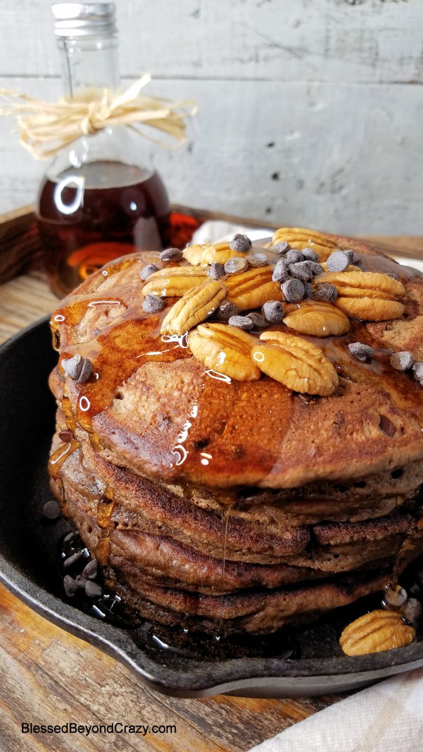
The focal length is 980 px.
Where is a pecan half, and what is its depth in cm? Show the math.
Pixel: (295, 363)
Opposite edges: (256, 344), (336, 386)
Apparent size = sqrt((336 - 256)^2 + (386 - 344)^2) = 90 px
True size: about 3.0 cm
Depth = focal length * true size / apparent size = 980 * 3.0 / 90 = 32.7 cm
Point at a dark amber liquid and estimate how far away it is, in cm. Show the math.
Pixel: (98, 218)
Opposite edges: (44, 249), (163, 186)
Apparent size = sqrt((163 - 44)^2 + (249 - 186)^2) = 135 px
True size: about 7.0 cm
Depth = focal length * true size / apparent size = 980 * 7.0 / 135 = 50.8 cm
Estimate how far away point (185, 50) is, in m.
0.611
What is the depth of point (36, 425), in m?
0.440
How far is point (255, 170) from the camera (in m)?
0.656
